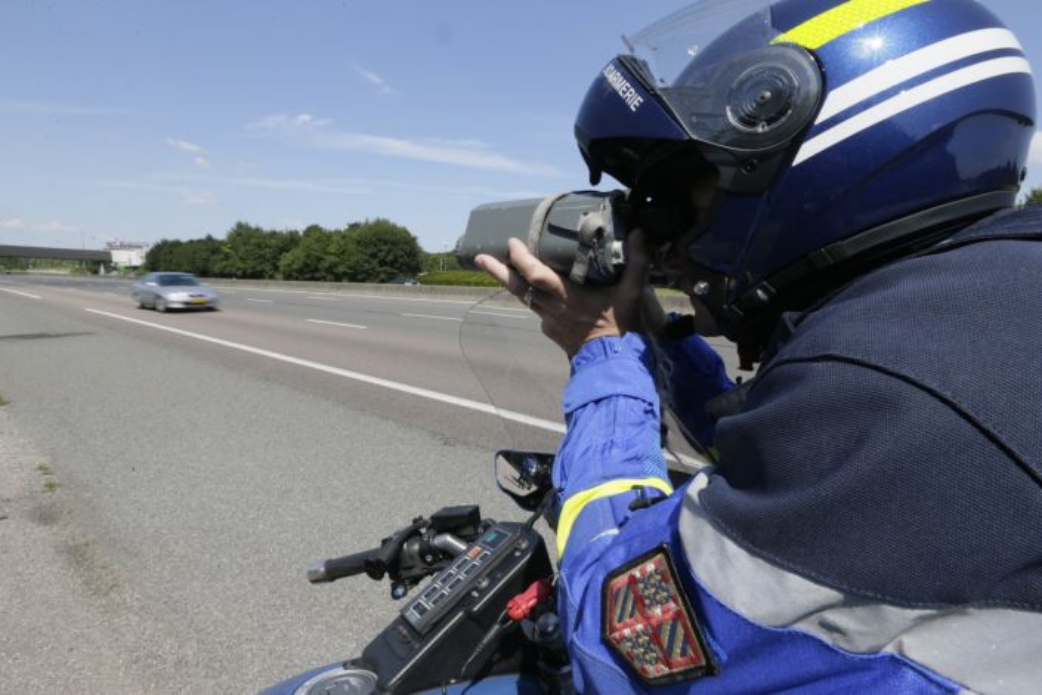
the speed radar gun at pixel <556, 232> aperture needed:
3.4 inches.
the speed radar gun at pixel <556, 232> distance from the handlebar grip at pixel <340, 567>:
19.6 inches.
the handlebar grip at pixel <340, 567> range from camera:
40.7 inches.
